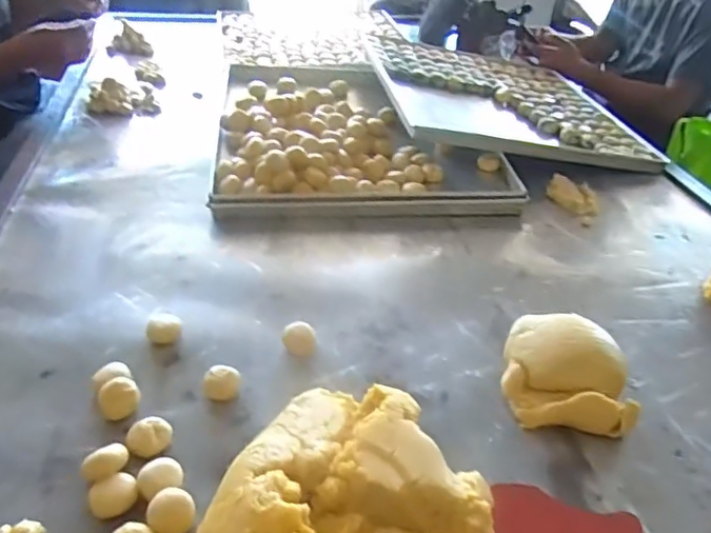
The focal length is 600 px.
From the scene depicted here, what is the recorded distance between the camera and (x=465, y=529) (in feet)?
1.570

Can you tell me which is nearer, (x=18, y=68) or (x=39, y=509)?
(x=39, y=509)

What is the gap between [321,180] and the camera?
3.080 ft

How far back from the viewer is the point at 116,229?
871 millimetres

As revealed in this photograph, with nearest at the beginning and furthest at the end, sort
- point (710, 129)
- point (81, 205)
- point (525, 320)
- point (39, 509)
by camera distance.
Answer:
point (39, 509) → point (525, 320) → point (81, 205) → point (710, 129)

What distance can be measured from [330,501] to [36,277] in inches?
20.55

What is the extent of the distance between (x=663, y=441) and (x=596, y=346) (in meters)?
0.114

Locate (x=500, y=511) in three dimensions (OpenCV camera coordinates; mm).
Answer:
(130, 219, 541)

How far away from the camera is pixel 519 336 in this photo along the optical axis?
66.8 cm

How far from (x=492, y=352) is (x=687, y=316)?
277mm

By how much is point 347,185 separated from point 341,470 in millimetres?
545

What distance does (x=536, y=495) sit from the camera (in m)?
0.557

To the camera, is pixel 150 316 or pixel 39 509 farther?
pixel 150 316

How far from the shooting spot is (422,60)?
1.291 m

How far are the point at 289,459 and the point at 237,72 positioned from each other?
0.931m

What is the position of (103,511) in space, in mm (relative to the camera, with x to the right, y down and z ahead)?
(-217, 211, 517)

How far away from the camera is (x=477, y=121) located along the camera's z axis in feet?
3.807

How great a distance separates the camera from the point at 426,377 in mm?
671

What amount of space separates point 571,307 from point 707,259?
0.859ft

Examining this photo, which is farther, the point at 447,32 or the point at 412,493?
the point at 447,32

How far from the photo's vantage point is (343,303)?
0.773m

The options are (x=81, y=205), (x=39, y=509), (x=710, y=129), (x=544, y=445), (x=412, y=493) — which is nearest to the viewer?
(x=412, y=493)

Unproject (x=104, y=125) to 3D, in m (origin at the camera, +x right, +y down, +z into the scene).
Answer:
(-0.489, -0.274, 1.170)
